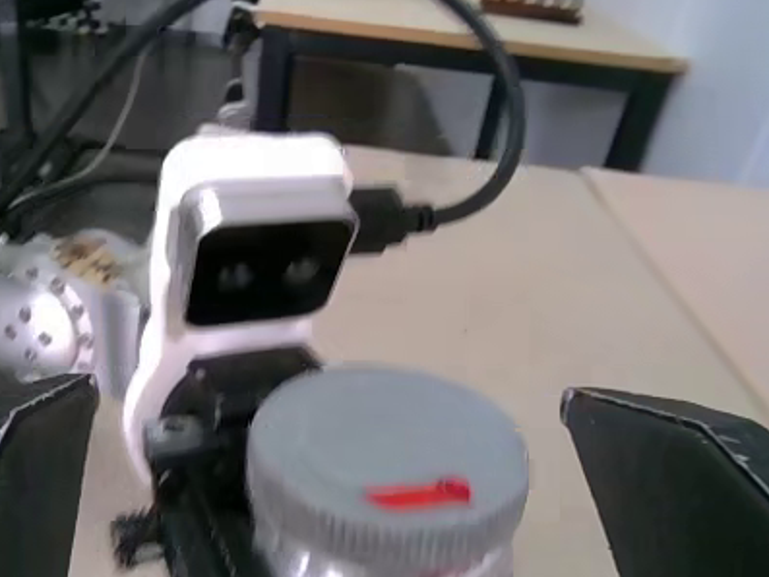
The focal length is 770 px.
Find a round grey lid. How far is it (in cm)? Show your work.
Position in the image: (378, 465)
Endpoints: (249, 452), (526, 480)
Apparent span = sqrt((526 - 249)**2 + (480 - 452)**2) = 278 px
True span ~ 4.6 cm
Distance = focal length * true span / apparent span = 770 * 4.6 / 278 = 12.7 cm
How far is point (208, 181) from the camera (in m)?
0.179
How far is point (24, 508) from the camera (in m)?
0.075
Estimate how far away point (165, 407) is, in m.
0.213
